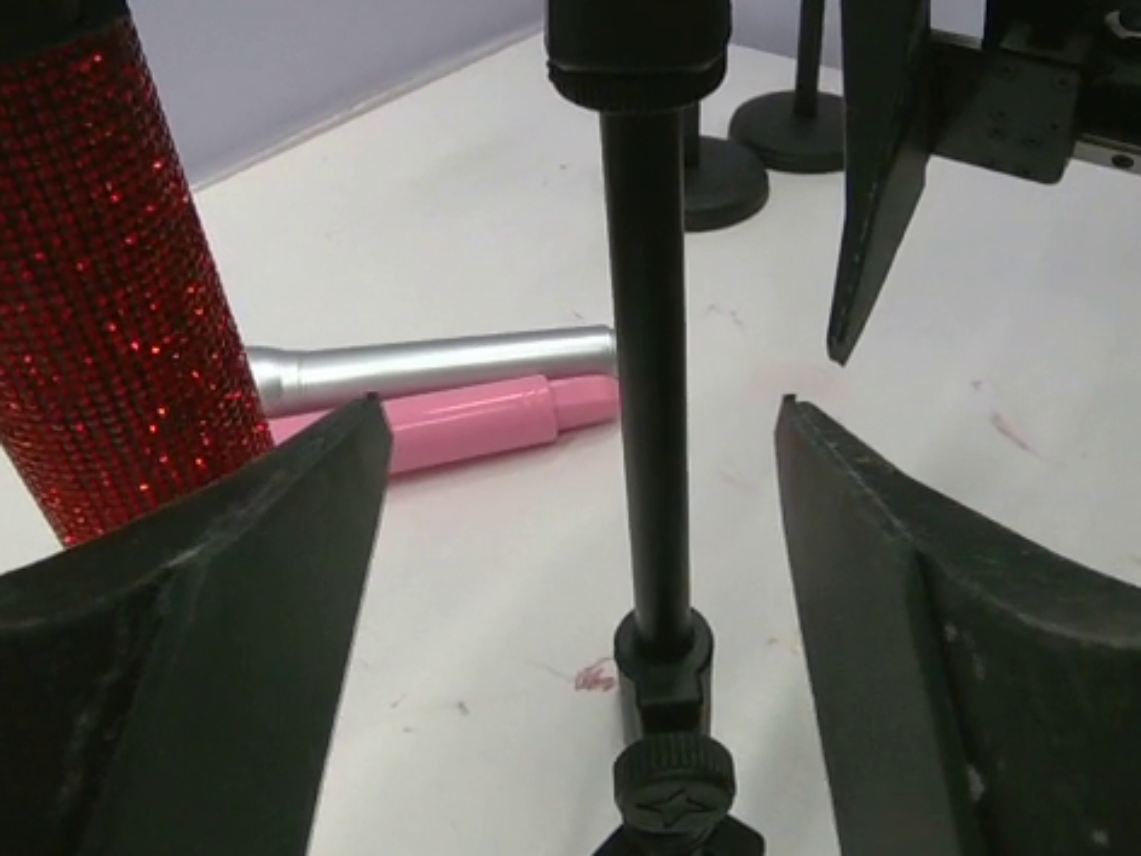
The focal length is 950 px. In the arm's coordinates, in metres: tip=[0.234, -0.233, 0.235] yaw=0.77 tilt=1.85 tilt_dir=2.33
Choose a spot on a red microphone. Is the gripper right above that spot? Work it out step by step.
Red microphone: pixel (10, 165)
Spot straight below the gripper: (602, 643)
Error right in the picture ≈ -0.066 m
Error up in the picture ≈ -0.008 m (as if seen from straight overhead; perspective puts the point's pixel above the landing spot)
Picture right, in the arm's axes = (cos(yaw), sin(yaw)) = (cos(0.77), sin(0.77)) = (0.718, 0.696)
Picture up, in the arm's axes = (-sin(yaw), cos(yaw)) = (-0.696, 0.718)
Move = error right * picture right + error up * picture up = -0.066 * (0.718, 0.696) + (-0.008) * (-0.696, 0.718) = (-0.042, -0.052) m
Target = tip + move = (0.234, -0.233) + (-0.042, -0.052) = (0.192, -0.285) m
Length of the move = sqrt((-0.042)^2 + (-0.052)^2) = 0.067 m
Lined up (within 0.02 m)? 0.067 >= 0.02, so no
